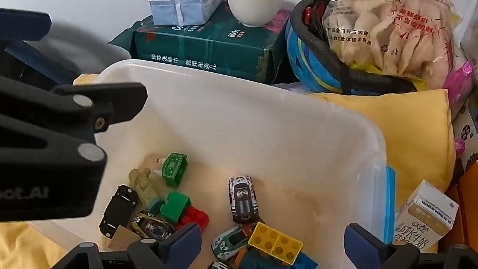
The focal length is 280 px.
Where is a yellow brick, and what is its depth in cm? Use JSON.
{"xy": [275, 243], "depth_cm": 25.8}
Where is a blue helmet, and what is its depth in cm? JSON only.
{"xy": [326, 66], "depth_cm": 39.3}
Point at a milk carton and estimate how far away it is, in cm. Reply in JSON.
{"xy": [425, 214], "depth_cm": 23.1}
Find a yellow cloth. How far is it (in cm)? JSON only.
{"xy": [406, 127], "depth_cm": 32.7}
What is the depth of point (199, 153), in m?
0.328
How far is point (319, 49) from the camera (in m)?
0.383
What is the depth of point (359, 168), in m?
0.240
